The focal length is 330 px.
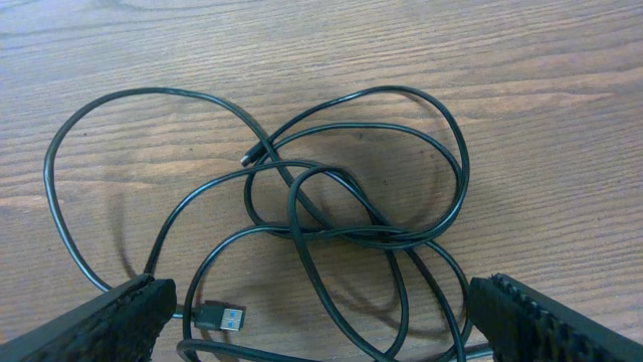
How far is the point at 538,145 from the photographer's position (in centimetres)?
24.5

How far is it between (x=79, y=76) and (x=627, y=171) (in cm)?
48.0

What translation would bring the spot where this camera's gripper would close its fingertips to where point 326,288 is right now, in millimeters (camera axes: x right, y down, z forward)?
(2, 37, 120)

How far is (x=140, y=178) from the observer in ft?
0.87

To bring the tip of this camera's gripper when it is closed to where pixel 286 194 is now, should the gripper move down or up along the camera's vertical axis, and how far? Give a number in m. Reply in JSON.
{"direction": "up", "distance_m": 0.024}

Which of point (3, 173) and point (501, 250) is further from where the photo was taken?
point (3, 173)

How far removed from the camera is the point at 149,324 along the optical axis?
8.8 cm

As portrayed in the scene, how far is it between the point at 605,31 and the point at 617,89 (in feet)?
0.22

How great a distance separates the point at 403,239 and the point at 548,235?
9.7 cm

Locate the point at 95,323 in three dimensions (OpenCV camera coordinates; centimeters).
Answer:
(-4.8, 3.0, 6.8)

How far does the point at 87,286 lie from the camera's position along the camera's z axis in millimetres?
230

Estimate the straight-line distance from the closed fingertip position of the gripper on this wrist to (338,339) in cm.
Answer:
12.4

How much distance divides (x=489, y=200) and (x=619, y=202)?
85 mm

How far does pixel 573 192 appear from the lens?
0.23 meters

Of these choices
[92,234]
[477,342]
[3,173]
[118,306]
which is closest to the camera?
[118,306]

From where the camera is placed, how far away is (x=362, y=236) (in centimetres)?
22.4

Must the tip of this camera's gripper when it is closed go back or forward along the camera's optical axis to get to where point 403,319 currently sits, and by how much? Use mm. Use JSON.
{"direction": "forward", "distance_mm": 105}

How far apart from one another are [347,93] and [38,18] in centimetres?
37.4

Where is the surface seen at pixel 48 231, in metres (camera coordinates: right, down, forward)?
(-0.215, 0.039, 0.252)

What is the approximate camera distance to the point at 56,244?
0.25m

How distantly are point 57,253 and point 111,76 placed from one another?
0.17m

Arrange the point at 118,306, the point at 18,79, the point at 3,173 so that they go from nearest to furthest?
the point at 118,306, the point at 3,173, the point at 18,79

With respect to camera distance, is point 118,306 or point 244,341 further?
point 244,341

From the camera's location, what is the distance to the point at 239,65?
0.31 m

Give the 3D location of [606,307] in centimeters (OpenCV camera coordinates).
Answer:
(17.0, 7.6, 19.5)

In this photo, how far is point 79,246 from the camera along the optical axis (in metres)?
0.24

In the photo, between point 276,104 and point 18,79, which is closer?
point 276,104
